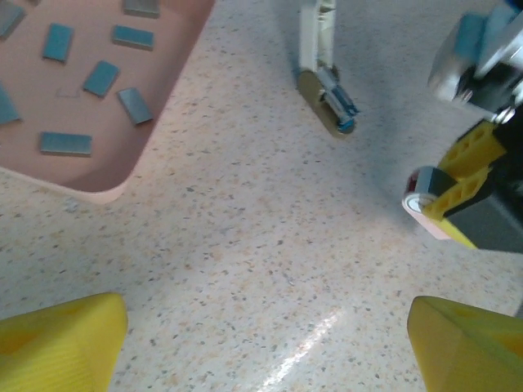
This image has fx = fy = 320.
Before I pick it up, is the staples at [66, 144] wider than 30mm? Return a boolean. False
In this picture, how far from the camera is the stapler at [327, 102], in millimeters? 271mm.
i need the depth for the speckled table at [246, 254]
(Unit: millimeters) 220mm.
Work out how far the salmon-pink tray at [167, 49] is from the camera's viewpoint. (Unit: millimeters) 239mm.
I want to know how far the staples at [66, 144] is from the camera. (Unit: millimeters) 192mm.
